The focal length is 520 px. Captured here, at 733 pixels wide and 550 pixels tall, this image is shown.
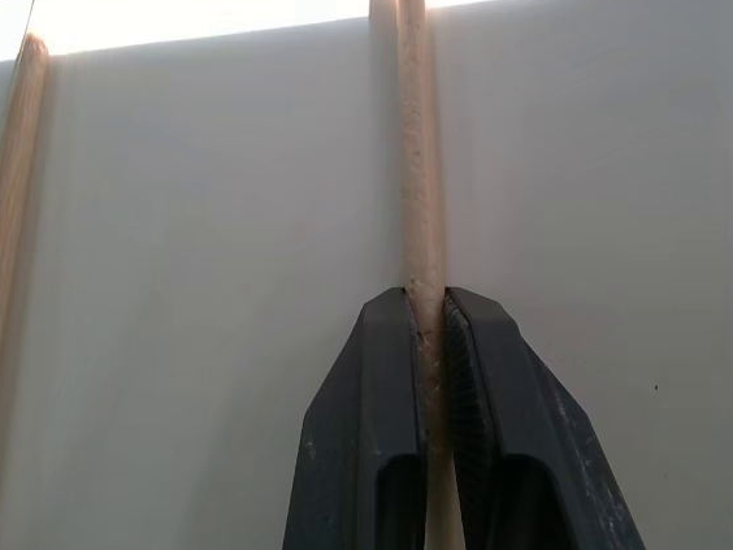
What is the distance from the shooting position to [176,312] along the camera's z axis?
4.19 inches

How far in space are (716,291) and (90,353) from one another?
0.125 meters

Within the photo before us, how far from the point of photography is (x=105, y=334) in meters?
0.107

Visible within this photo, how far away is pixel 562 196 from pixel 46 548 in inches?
4.70

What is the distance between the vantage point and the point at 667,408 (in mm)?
90

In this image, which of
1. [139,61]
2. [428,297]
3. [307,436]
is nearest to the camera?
[307,436]

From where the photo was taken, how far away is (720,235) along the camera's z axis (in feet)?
0.332

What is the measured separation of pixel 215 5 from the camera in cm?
13.5

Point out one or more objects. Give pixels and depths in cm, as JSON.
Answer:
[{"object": "wooden chopsticks", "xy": [416, 146], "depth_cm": 10.7}]

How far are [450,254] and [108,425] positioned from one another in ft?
0.244

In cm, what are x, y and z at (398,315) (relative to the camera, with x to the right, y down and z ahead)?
(0.5, 0.6, 8.0)

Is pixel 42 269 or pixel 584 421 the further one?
pixel 42 269

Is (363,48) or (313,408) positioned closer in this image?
(313,408)

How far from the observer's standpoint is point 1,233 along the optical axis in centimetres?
11.4

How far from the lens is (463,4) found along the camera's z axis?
0.124 metres

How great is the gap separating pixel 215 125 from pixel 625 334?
0.325ft

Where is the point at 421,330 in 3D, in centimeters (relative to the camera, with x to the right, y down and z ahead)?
(1.0, 1.0, 9.0)

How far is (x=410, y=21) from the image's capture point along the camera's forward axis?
11.9 cm
